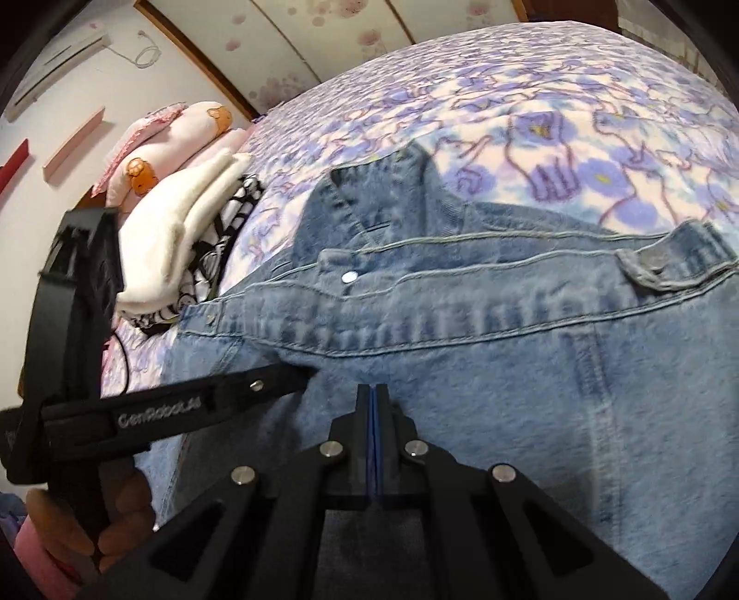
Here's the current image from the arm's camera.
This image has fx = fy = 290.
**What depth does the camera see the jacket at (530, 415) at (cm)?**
10.7

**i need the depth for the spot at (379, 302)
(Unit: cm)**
16.2

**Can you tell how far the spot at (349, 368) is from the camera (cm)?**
15.3

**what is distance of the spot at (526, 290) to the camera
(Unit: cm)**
13.2

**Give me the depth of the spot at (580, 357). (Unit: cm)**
10.5

